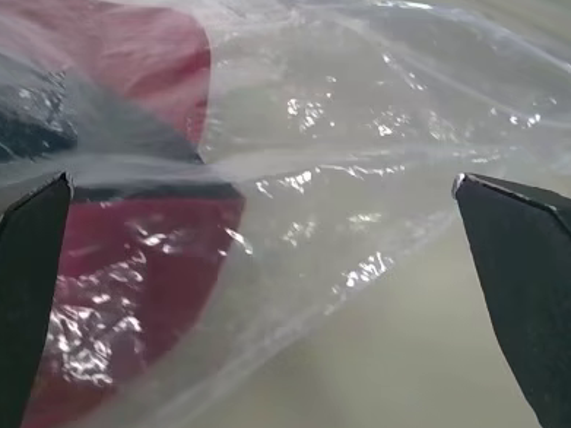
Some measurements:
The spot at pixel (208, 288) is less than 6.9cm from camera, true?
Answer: no
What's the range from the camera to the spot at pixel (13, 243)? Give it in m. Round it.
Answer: approximately 0.07m
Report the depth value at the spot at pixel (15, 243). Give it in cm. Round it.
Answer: approximately 7cm
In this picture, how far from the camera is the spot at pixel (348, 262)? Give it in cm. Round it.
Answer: approximately 17cm
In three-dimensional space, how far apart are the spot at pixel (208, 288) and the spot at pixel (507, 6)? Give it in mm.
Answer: approximately 301mm
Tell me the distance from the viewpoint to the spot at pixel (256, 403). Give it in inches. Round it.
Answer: approximately 5in
